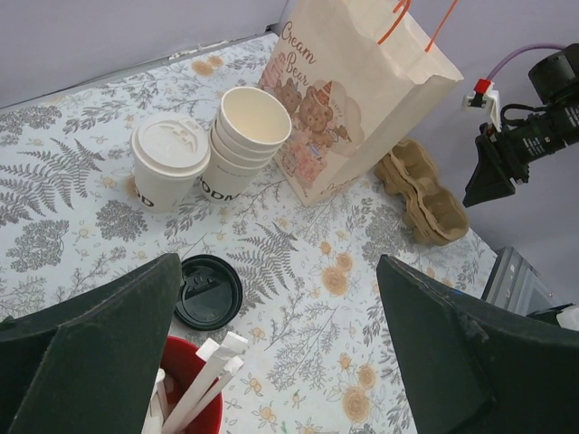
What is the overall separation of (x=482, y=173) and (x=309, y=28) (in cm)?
33.2

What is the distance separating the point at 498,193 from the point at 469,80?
256 mm

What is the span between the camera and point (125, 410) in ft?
0.322

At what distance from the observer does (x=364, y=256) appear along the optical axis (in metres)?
0.598

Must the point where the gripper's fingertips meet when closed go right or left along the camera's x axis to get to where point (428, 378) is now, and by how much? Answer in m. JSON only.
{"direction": "right", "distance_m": 0.042}

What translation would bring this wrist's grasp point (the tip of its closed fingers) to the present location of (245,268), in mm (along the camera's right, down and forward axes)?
(-50, 50, 345)

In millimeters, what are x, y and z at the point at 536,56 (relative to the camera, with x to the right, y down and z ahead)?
(427, -275, 588)

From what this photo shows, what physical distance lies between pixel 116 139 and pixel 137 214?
125mm

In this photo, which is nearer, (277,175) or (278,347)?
(278,347)

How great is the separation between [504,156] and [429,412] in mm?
516

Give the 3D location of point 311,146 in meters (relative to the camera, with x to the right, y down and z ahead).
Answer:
(0.044, -0.109, 0.528)

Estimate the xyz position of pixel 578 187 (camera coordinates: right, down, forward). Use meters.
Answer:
(0.548, -0.061, 0.649)

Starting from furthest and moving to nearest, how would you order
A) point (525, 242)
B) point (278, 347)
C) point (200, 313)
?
point (525, 242), point (278, 347), point (200, 313)

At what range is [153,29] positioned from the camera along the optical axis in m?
0.572

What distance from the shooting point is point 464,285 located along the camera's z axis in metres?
0.669

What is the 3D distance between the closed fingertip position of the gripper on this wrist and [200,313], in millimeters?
305

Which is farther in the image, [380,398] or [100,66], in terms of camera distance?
[100,66]

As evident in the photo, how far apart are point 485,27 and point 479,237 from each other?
41.0 cm

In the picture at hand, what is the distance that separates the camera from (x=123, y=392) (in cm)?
9.7

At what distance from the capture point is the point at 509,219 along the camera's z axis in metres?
0.756

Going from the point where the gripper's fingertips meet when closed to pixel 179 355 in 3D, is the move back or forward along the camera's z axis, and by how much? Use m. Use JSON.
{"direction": "forward", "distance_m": 0.150}

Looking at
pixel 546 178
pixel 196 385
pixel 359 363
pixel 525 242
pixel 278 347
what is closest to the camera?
pixel 196 385

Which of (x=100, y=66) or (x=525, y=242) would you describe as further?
(x=525, y=242)

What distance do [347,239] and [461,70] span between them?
1.288ft

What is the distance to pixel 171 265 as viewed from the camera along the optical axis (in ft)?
0.454

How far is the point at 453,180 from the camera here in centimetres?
77.5

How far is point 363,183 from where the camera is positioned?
68.6 centimetres
